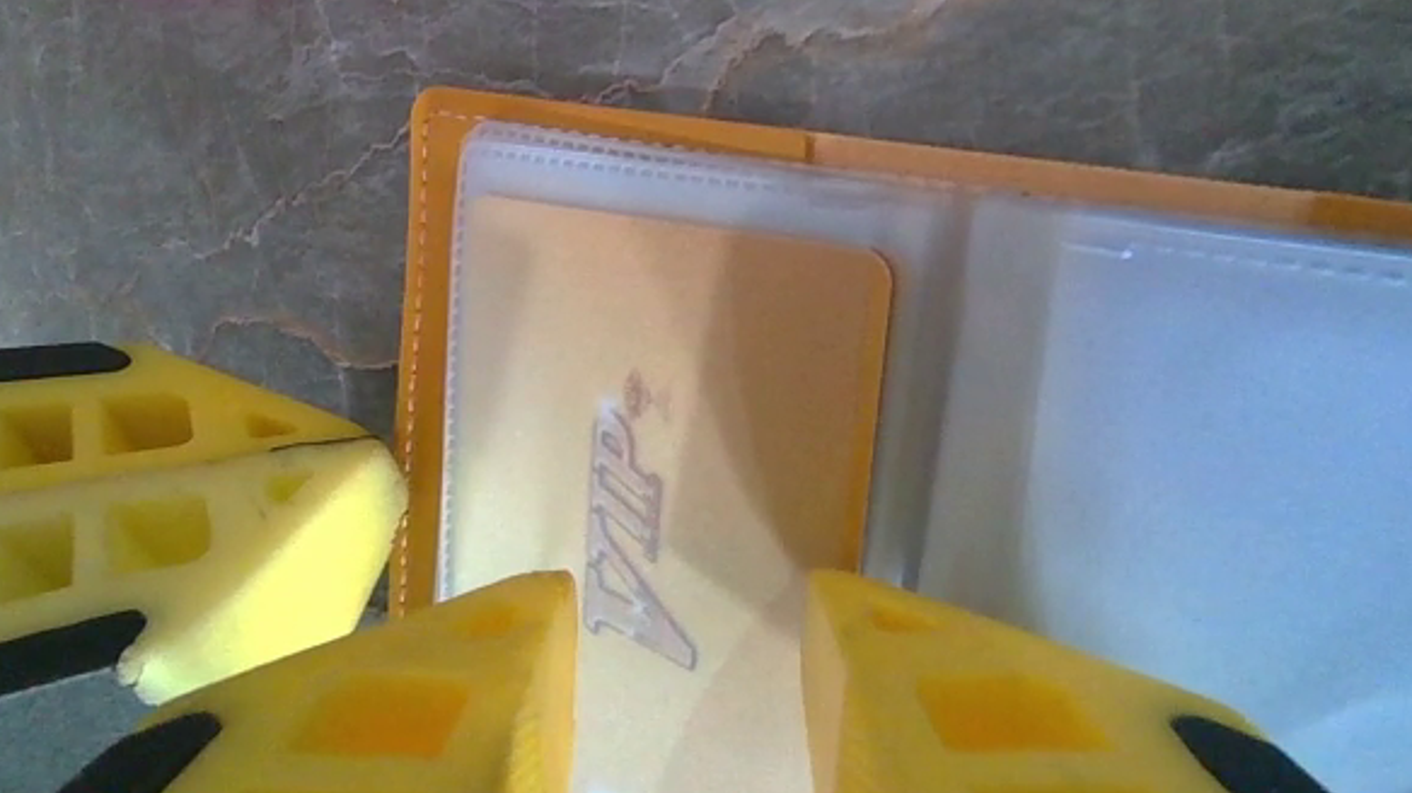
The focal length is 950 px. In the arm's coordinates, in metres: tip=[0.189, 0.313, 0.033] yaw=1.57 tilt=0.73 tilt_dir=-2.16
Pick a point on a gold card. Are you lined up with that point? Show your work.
Gold card: pixel (668, 417)
Where the gripper would land if it went straight down: (746, 583)
Gap right in the image ≈ -0.009 m
Gap up in the image ≈ 0.017 m
Image right, in the arm's axes = (cos(yaw), sin(yaw)) = (cos(1.57), sin(1.57)) = (0.001, 1.000)
Image up, in the arm's axes = (-sin(yaw), cos(yaw)) = (-1.000, 0.001)
Move = gap right * image right + gap up * image up = -0.009 * (0.001, 1.000) + 0.017 * (-1.000, 0.001) = (-0.017, -0.009) m
Target = tip + move = (0.189, 0.313) + (-0.017, -0.009) = (0.172, 0.304) m
Distance to move = sqrt((-0.017)^2 + (-0.009)^2) = 0.019 m
Lined up (within 0.02 m)? 0.019 < 0.02, so yes
